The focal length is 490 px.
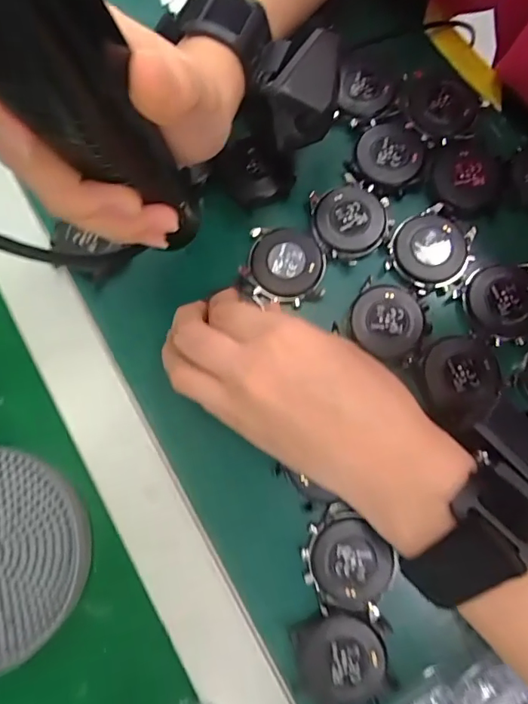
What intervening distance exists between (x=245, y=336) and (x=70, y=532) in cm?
15.8

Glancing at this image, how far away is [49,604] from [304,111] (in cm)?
28.8

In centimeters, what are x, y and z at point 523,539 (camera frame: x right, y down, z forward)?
(9.8, 7.1, 18.6)

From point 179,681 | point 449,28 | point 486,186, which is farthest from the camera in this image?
point 449,28

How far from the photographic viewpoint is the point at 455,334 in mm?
282

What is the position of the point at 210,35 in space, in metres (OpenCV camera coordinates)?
(-0.025, -0.149, 0.225)

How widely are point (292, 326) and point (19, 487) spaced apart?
0.618 feet

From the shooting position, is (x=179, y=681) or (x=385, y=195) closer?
(x=179, y=681)

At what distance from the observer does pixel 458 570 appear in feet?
0.630

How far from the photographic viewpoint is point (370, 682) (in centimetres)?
25.0

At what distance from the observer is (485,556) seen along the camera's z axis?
0.603 feet

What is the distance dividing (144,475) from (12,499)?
2.98 inches

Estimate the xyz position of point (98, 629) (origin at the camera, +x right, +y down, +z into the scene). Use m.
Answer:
(-0.091, 0.153, 0.277)

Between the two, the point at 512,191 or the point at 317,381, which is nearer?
the point at 317,381

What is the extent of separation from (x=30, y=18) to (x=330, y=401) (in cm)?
16.2

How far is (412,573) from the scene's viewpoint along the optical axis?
8.18 inches

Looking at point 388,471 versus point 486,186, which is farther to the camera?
point 486,186

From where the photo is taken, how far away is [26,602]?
0.273m

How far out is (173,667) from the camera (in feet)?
0.878

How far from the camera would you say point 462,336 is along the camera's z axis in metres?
0.280

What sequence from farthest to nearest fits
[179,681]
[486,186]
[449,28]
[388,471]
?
1. [449,28]
2. [486,186]
3. [179,681]
4. [388,471]

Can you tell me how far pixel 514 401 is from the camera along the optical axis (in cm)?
28.5

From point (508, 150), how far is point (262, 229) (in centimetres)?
16.3
